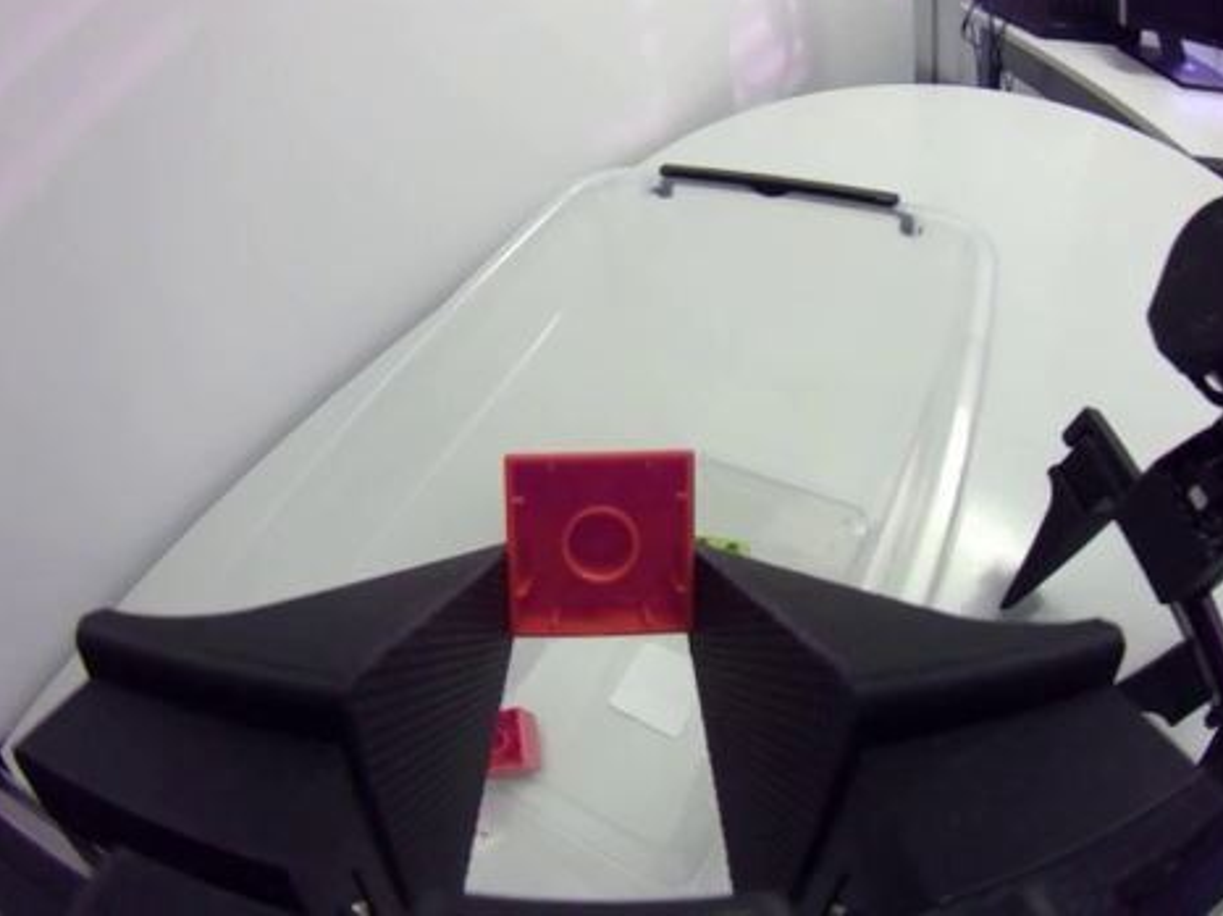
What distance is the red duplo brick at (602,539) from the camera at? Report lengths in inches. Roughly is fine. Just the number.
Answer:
4
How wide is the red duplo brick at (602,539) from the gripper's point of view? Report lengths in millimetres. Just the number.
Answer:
32
